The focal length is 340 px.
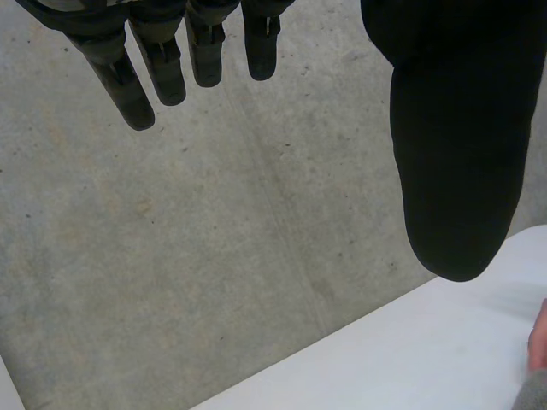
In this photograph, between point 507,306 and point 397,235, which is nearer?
point 507,306

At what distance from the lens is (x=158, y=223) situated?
66.7cm

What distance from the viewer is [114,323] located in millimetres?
641

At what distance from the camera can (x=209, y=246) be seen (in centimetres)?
69.0

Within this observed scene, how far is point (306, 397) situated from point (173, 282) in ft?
1.070

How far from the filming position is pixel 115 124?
653 millimetres

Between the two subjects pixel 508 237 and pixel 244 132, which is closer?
pixel 244 132

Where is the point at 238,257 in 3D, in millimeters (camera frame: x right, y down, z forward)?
(-74, 104, 704)

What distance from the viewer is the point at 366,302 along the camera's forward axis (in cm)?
77.1

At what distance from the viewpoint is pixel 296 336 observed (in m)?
0.728

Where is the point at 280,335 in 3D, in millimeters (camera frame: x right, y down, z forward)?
(14, 274, 720)

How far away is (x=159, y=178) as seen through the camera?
670 millimetres

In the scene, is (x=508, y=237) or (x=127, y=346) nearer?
(x=127, y=346)

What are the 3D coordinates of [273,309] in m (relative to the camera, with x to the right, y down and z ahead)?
(-0.003, 0.218, 0.717)

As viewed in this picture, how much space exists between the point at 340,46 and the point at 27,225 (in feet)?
2.465

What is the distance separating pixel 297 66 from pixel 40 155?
1.802 feet

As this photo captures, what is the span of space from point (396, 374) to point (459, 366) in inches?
3.72

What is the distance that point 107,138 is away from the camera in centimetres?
64.8

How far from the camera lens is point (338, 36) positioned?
0.777 meters

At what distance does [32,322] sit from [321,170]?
0.639 metres

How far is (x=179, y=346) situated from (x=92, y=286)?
20.3 cm
